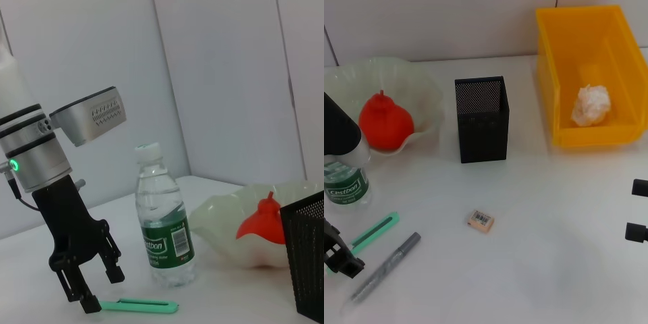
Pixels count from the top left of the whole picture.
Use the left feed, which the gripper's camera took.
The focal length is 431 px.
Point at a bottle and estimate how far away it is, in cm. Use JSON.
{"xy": [164, 225], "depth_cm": 51.5}
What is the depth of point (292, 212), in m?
0.402
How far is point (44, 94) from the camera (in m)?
0.923
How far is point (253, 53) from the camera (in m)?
0.751
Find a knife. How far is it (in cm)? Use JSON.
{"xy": [139, 306], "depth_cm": 49.8}
